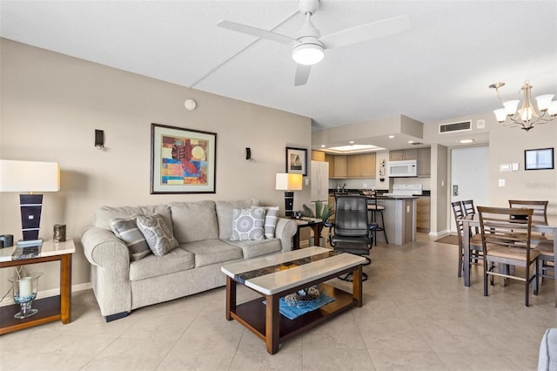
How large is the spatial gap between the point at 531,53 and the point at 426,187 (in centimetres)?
460

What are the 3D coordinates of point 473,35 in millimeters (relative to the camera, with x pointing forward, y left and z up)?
(2275, -1641, 1261)

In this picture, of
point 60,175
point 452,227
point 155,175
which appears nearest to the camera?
point 60,175

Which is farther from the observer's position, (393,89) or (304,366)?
(393,89)

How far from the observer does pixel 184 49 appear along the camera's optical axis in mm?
2596

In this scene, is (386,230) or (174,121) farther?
(386,230)

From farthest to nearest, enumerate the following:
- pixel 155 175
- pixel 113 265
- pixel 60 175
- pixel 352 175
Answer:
pixel 352 175 → pixel 155 175 → pixel 60 175 → pixel 113 265

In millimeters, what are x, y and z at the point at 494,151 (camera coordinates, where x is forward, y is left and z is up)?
(4523, -3610, 559)

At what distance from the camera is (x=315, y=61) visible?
190 cm

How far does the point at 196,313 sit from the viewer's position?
7.84ft

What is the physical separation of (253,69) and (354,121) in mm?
2958

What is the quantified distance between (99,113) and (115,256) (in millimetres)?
1653

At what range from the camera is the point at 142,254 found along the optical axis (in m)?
2.49

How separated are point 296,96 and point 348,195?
1663mm

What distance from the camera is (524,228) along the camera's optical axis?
261cm

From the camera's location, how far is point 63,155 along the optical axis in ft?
9.07

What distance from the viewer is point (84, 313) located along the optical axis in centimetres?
235

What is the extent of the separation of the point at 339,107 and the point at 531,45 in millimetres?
2377

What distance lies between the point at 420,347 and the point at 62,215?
3406 mm

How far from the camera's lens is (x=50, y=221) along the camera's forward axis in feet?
8.84

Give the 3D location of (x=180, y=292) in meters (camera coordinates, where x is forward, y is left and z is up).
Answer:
(2.61, 0.94, -1.03)

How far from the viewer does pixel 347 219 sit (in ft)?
13.2

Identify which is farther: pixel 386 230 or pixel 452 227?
pixel 452 227
